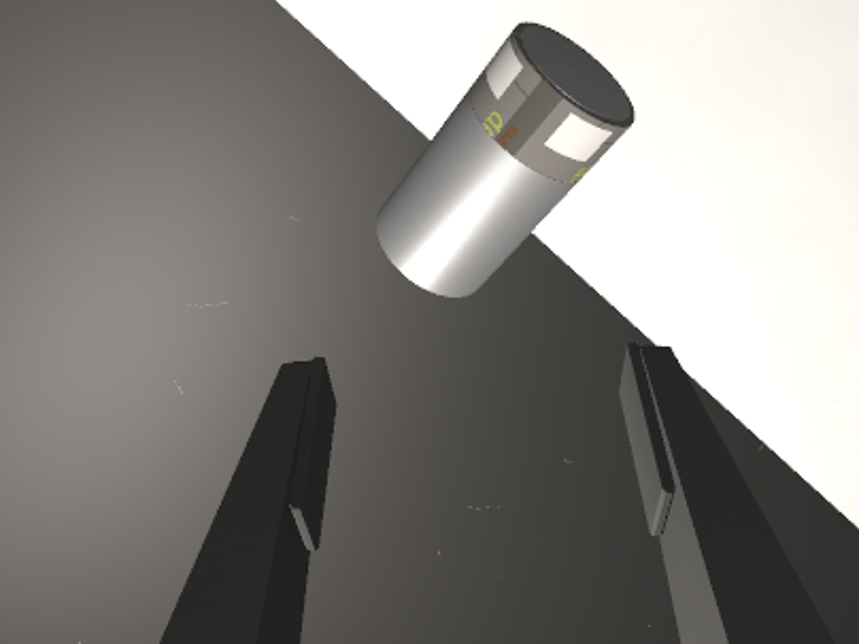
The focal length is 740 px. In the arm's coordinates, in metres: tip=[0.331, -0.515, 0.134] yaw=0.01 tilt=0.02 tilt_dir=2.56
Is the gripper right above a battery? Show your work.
Battery: pixel (502, 160)
Going straight down, the gripper lands at: (471, 207)
Offset right in the picture ~ 0.007 m
Offset up in the picture ~ 0.012 m
Picture right, in the arm's axes = (cos(yaw), sin(yaw)) = (cos(0.01), sin(0.01)) = (1.000, 0.010)
Picture up, in the arm's axes = (-sin(yaw), cos(yaw)) = (-0.010, 1.000)
Move = offset right * picture right + offset up * picture up = 0.007 * (1.000, 0.010) + 0.012 * (-0.010, 1.000) = (0.007, 0.012) m
New position = tip + move = (0.331, -0.515) + (0.007, 0.012) = (0.338, -0.503) m
Distance to move = sqrt(0.007**2 + 0.012**2) = 0.014 m
Lined up (within 0.02 m)? 0.014 < 0.02, so yes
